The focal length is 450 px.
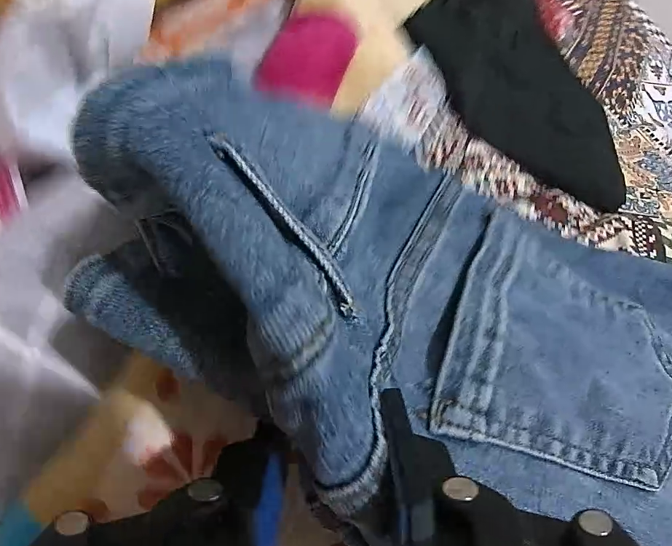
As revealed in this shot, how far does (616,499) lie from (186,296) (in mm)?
160

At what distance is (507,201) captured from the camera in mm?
314

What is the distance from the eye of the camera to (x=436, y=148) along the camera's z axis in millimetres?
295

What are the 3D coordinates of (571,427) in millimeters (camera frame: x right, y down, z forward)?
(82, 53, 133)

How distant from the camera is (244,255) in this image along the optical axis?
97 mm

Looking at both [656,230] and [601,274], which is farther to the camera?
[656,230]

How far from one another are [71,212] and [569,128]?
43.0cm

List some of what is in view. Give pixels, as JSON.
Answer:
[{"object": "back pocket", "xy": [566, 384]}]

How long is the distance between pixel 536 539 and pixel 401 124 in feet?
0.84

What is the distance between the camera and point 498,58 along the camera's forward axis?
369mm

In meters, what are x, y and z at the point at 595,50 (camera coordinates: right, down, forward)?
(0.363, -0.317, 0.495)

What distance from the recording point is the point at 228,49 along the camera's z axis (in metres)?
0.26

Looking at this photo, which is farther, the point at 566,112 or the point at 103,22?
the point at 566,112

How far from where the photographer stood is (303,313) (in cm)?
9.7

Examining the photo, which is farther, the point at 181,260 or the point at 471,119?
the point at 471,119

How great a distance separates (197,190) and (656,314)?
0.23 meters

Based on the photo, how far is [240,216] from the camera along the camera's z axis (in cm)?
9.9

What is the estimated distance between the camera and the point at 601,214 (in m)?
0.34
